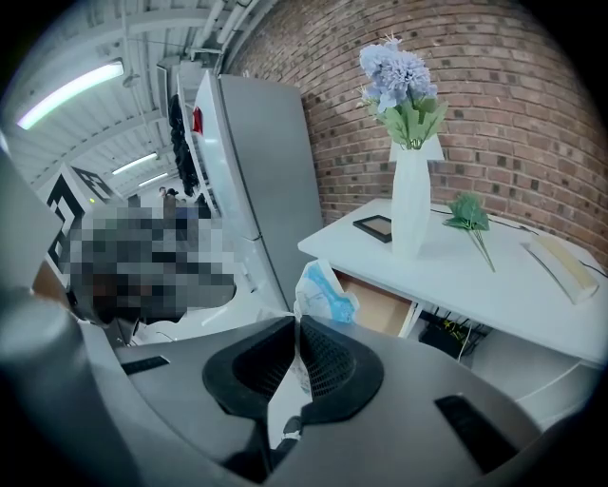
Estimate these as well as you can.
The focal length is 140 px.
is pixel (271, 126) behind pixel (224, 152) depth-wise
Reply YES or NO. YES.
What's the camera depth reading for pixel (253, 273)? Roughly 1.034 metres.
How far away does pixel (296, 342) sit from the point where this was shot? Roughly 0.107 metres.
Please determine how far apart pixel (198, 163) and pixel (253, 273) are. Roughly 0.903 metres.
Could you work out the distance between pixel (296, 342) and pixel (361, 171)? Roughly 0.878 metres.
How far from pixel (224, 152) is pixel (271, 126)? Roughly 0.293 metres.
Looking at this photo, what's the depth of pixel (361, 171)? Roughly 0.738 metres.
